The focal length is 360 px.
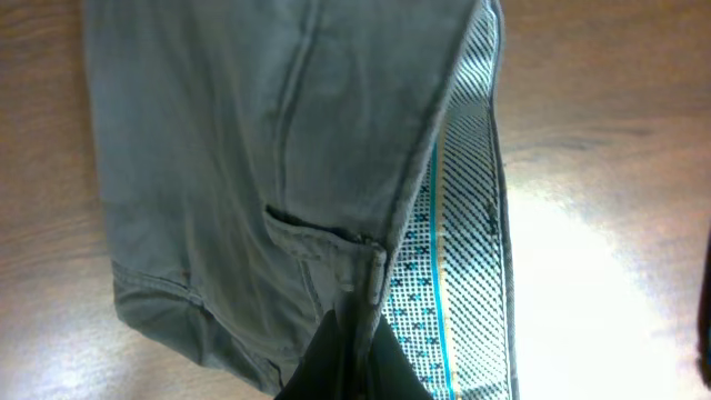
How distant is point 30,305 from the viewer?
0.293m

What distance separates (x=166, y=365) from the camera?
1.035ft

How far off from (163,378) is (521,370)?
1.089 feet

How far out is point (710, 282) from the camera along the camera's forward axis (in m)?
0.333

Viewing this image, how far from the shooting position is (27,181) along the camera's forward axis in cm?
26.9

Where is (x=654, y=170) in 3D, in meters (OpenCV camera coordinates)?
(0.256, -0.024, 0.302)

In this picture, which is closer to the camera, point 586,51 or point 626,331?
point 586,51

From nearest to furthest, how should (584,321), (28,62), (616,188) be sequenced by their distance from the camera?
(28,62) < (616,188) < (584,321)

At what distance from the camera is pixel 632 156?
297mm

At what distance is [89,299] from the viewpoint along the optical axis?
295 mm

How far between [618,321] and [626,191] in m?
0.128

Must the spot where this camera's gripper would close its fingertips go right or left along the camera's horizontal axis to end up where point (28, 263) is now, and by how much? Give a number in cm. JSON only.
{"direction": "left", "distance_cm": 25.8}

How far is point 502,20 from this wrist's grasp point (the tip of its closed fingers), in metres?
0.258

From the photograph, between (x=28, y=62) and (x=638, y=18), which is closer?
(x=28, y=62)

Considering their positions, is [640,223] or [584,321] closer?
[640,223]

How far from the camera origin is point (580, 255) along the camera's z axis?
317 mm

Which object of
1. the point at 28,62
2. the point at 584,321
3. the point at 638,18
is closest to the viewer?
the point at 28,62

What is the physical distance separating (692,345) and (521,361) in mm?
171

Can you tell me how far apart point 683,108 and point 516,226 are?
0.163 metres

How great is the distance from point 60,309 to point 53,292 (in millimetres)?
16

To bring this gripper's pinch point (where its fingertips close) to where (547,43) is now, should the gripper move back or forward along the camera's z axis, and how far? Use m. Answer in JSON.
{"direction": "forward", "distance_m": 0.176}

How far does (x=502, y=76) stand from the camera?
0.899ft

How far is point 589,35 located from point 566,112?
0.059 meters

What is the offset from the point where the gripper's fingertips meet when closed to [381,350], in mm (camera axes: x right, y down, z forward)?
(6, -5, -25)

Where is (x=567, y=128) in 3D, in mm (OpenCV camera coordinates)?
(173, -57, 287)

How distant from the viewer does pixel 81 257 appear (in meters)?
0.286

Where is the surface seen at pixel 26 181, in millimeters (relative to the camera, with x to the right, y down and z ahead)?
(-246, -13, 269)
